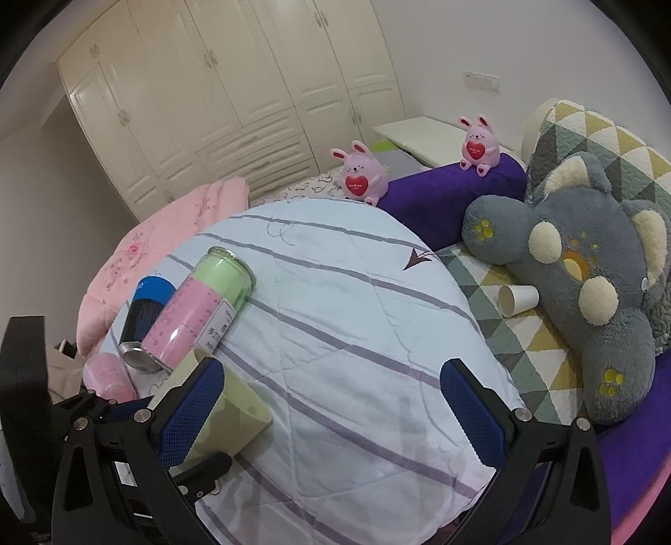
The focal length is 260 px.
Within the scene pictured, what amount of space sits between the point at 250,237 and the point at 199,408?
0.315 m

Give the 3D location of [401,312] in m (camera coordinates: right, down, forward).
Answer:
(0.059, 0.021, 0.206)

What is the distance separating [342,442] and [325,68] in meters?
1.972

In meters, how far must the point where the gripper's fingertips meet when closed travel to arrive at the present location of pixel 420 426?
0.079

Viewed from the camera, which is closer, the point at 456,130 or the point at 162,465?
the point at 162,465

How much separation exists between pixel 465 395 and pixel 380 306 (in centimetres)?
13.7

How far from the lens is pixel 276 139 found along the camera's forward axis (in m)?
1.618

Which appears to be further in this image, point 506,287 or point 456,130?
point 456,130

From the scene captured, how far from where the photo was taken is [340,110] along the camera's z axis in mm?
1540

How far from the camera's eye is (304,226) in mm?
334

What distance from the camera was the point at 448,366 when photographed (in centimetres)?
9.9

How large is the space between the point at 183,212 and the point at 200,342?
1191 millimetres

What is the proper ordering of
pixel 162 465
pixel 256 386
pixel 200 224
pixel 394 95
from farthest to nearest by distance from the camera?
1. pixel 394 95
2. pixel 200 224
3. pixel 256 386
4. pixel 162 465

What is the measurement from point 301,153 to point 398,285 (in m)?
1.824

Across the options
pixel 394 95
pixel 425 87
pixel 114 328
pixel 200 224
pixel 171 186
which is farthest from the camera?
pixel 171 186

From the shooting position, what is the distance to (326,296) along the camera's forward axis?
9.58 inches

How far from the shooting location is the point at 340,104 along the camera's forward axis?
59.44 inches

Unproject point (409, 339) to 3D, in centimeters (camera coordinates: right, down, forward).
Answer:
(6.0, 3.9, 18.8)

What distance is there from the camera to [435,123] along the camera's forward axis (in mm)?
1213

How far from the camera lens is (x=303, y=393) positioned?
185mm

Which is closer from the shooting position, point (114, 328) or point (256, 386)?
point (256, 386)

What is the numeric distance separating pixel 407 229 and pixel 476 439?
25.2 cm

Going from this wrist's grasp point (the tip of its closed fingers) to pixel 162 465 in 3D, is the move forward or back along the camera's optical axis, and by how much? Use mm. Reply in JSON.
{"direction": "back", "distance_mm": 86}

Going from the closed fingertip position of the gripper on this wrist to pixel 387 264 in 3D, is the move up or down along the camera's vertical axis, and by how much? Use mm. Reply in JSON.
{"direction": "up", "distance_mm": 59}

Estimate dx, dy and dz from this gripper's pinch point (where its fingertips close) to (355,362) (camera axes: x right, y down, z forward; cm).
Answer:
(1.7, 2.0, 6.0)

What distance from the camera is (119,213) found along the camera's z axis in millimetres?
2482

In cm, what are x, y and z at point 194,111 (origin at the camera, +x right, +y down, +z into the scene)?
(-94.9, -123.0, 130.5)
